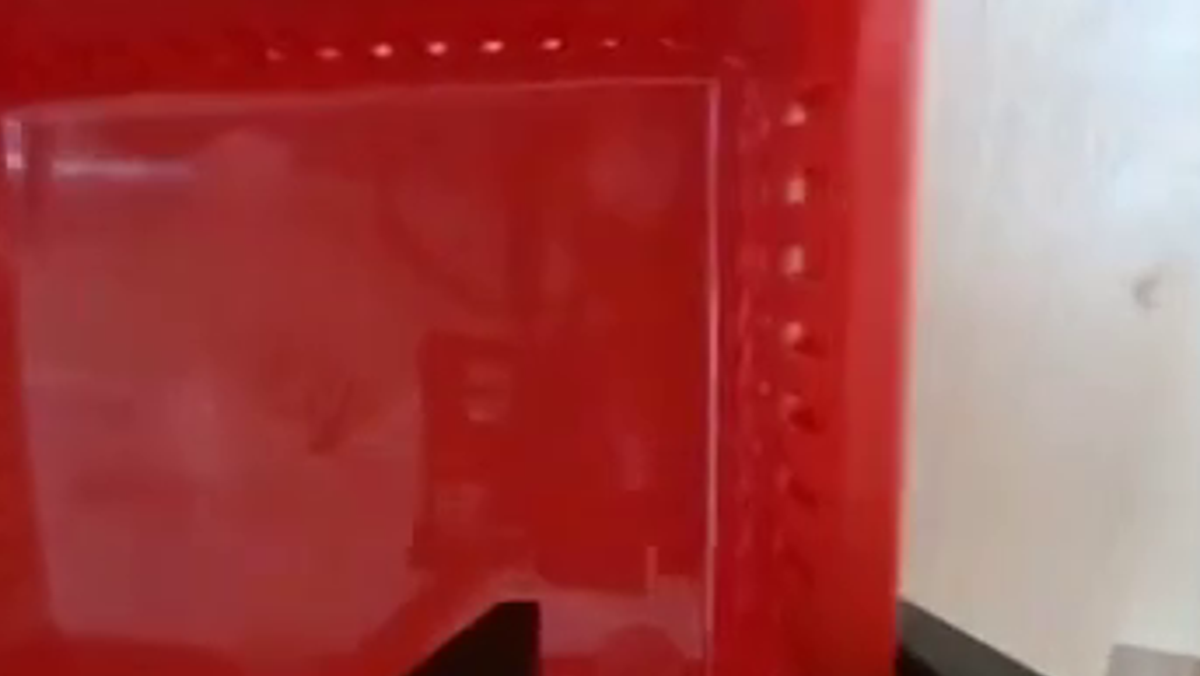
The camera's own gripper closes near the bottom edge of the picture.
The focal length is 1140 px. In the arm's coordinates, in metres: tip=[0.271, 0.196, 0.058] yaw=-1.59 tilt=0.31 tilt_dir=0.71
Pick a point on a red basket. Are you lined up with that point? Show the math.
Red basket: pixel (187, 225)
Going straight down, the gripper lands at: (738, 530)
Error right in the image: about -0.085 m
Error up in the image: about 0.044 m
Image right, in the arm's axes = (cos(yaw), sin(yaw)) = (cos(-1.59), sin(-1.59)) = (-0.019, -1.000)
Image up, in the arm's axes = (-sin(yaw), cos(yaw)) = (1.000, -0.019)
Move = error right * image right + error up * image up = -0.085 * (-0.019, -1.000) + 0.044 * (1.000, -0.019) = (0.046, 0.084) m
New position = tip + move = (0.271, 0.196) + (0.046, 0.084) = (0.317, 0.280) m
Distance to move = sqrt(0.046^2 + 0.084^2) = 0.096 m
Lined up (within 0.02 m)? 0.096 >= 0.02, so no
